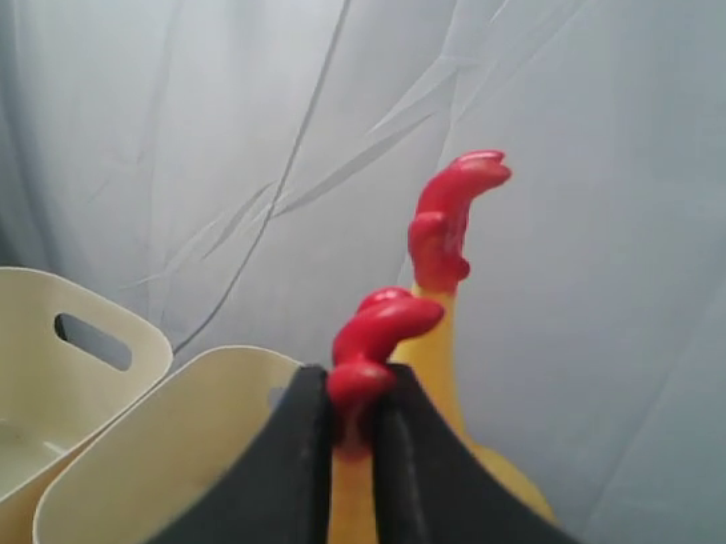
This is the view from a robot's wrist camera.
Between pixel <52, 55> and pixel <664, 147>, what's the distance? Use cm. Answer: 61.9 cm
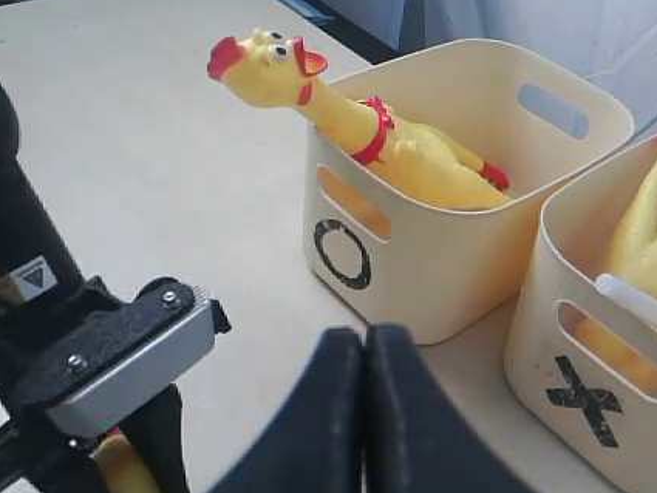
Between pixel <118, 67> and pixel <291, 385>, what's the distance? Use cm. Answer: 46.5 cm
